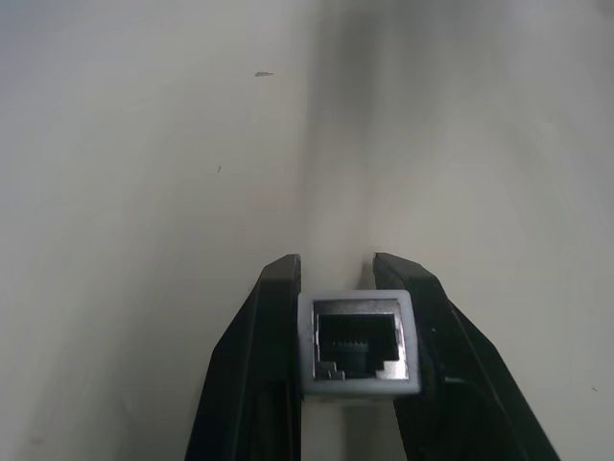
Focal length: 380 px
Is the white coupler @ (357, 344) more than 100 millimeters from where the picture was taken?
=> Nope.
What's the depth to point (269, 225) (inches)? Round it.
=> About 4 inches.
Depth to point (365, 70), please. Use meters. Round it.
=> About 0.14 meters.
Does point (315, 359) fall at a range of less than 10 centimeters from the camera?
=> Yep.
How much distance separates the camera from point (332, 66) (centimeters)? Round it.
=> About 14 centimeters.
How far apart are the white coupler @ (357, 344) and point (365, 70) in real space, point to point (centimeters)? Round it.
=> About 11 centimeters.
